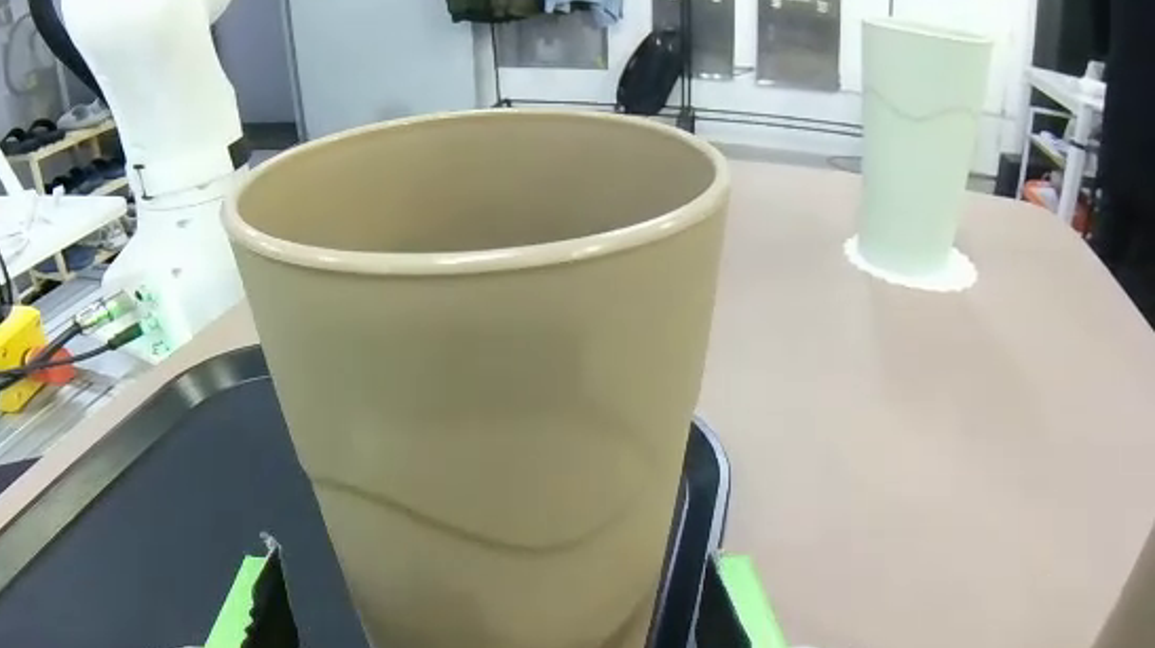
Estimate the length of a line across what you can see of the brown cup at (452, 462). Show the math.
Physical span ≈ 6.6 cm
Opposite edges: (319, 502), (698, 390)
Apparent span = √((698 − 319)² + (502 − 390)²) = 395 px
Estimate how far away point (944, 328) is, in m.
0.38
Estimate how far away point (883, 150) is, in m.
0.42
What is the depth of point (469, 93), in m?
3.95
